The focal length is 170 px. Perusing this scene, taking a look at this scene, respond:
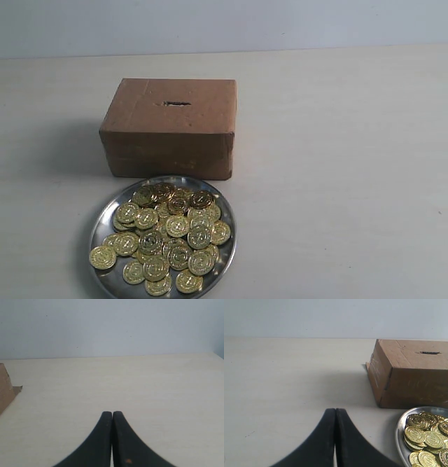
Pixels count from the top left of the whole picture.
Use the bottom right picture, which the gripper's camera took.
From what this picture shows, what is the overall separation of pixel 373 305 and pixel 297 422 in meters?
0.497

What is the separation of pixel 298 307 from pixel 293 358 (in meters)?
0.199

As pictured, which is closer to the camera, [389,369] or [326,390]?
[389,369]

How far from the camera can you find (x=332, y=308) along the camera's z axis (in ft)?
2.029

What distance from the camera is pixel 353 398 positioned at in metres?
0.398

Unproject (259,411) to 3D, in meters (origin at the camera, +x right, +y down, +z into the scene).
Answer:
(-0.153, 0.074, 0.350)

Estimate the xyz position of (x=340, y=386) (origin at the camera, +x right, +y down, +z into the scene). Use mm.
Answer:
(13, 29, 430)

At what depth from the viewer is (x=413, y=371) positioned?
1.045 feet

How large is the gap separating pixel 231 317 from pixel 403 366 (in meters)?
0.595

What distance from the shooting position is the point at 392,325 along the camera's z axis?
67.8 cm

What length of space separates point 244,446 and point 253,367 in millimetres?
253

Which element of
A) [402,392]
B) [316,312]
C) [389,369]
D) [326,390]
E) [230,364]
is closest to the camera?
[389,369]

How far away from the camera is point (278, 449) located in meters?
0.286

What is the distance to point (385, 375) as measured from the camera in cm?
34.0

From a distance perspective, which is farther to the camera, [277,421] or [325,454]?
[277,421]

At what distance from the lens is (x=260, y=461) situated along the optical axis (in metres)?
0.269

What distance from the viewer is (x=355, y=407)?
1.223 feet
